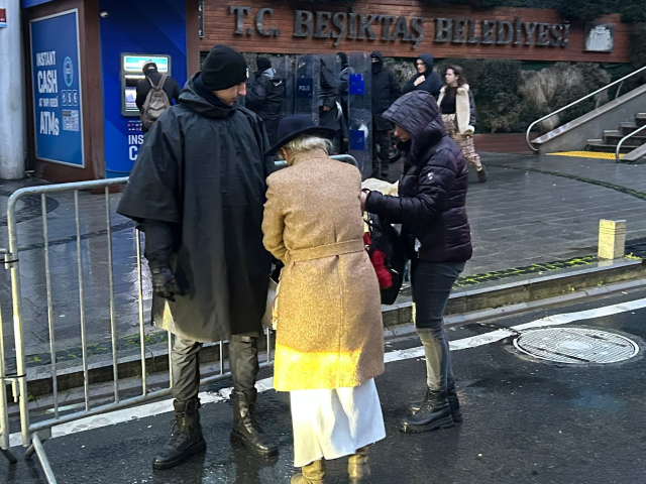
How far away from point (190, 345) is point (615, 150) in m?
15.0

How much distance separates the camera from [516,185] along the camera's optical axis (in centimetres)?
1309

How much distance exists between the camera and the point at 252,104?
1190 centimetres

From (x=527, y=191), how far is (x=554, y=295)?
17.1 feet

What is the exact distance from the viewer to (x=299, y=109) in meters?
12.6

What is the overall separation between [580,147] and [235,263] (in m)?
15.4

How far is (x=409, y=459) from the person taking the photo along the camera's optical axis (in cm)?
425

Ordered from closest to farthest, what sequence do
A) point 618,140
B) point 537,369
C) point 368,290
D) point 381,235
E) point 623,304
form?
point 368,290
point 381,235
point 537,369
point 623,304
point 618,140

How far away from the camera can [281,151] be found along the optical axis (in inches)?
152

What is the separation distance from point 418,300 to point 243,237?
1066mm

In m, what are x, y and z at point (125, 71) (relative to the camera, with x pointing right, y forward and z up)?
(-2.84, 12.10, 2.46)

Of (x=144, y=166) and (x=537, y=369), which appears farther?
(x=537, y=369)

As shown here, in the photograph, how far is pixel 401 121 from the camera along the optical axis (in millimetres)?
4340

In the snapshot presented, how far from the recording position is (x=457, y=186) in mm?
4449

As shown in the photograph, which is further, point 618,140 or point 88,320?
point 618,140

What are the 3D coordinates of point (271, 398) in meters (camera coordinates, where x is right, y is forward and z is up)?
(-0.31, 5.07, -0.94)

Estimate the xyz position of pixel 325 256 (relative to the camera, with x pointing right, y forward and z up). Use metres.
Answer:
(0.01, 3.65, -0.06)

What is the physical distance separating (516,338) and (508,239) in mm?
2992

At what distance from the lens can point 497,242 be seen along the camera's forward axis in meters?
8.91

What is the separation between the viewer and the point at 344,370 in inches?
146

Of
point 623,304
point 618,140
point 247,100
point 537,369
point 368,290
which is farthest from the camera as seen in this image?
point 618,140

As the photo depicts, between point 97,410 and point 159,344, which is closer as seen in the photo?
point 97,410

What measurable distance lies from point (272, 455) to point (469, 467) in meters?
0.99
